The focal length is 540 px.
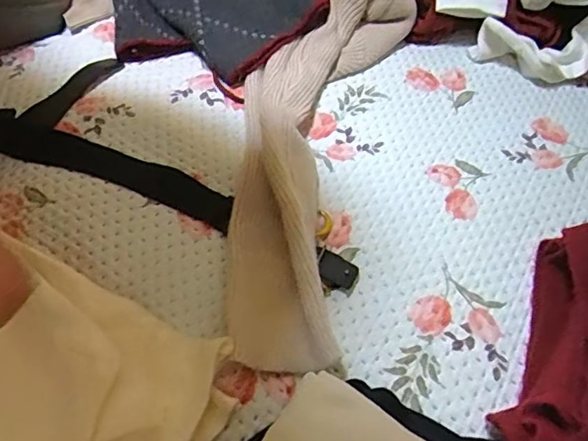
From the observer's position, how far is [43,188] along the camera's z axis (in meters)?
0.507

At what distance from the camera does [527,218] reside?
0.549 metres

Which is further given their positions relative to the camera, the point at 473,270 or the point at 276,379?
the point at 473,270

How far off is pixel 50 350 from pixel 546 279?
415mm

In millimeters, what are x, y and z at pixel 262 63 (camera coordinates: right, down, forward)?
(-37, -180, 610)

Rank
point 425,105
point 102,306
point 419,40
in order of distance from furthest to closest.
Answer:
point 419,40 → point 425,105 → point 102,306

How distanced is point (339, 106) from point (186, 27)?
0.660 feet

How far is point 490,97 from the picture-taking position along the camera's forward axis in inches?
25.25

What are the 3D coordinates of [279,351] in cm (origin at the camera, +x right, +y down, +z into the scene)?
(-1.2, 10.6, 45.2)

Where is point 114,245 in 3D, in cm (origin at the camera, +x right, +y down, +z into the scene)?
(-16.0, 2.2, 48.1)

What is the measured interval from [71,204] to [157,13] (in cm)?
27.8

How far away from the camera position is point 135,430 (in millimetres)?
397

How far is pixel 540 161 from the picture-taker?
58.8 cm

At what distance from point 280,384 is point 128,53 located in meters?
0.401

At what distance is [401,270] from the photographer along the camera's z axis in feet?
1.648

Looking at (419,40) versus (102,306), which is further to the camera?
(419,40)

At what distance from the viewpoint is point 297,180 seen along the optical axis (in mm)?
491

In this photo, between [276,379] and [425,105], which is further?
[425,105]

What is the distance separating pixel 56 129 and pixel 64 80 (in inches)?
3.47

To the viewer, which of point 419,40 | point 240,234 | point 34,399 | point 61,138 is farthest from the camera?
point 419,40

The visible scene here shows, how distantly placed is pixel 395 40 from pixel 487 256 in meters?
0.297

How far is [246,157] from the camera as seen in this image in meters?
0.522

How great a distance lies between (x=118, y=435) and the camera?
394 mm
